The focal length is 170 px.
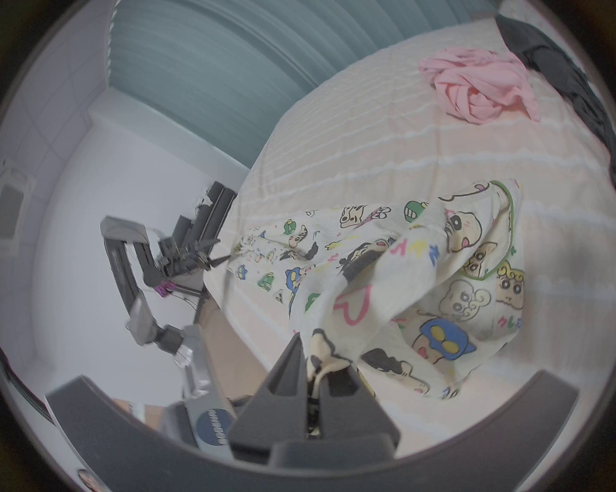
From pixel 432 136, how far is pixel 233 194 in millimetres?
2455

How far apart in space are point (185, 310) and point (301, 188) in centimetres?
248.1

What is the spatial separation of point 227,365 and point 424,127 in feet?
5.859

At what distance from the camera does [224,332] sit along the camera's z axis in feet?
4.504

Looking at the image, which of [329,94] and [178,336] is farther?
[329,94]

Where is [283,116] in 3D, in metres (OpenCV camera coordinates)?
(-0.199, -1.082, 1.162)

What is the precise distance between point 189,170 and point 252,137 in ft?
3.302

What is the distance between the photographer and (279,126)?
105.5 centimetres

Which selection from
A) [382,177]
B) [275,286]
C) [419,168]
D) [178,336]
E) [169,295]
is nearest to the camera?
[419,168]

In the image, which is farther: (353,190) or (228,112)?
(228,112)

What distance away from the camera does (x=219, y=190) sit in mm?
2104

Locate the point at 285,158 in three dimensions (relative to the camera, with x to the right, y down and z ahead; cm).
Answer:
(-8.9, -35.2, 61.6)

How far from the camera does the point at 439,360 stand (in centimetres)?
10.3

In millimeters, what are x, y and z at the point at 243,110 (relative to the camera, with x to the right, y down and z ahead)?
(-669, -1409, 1361)

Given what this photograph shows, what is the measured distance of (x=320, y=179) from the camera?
14.26 inches

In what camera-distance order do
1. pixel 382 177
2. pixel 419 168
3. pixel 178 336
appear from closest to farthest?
pixel 419 168 → pixel 382 177 → pixel 178 336

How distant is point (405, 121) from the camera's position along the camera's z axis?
24.1cm

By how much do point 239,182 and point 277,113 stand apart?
1221 millimetres

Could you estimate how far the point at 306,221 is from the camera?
0.320 meters

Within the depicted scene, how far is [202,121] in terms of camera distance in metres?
1.528

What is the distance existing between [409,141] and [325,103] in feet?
1.978

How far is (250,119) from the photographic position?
4.839 feet

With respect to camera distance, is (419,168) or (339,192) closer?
(419,168)
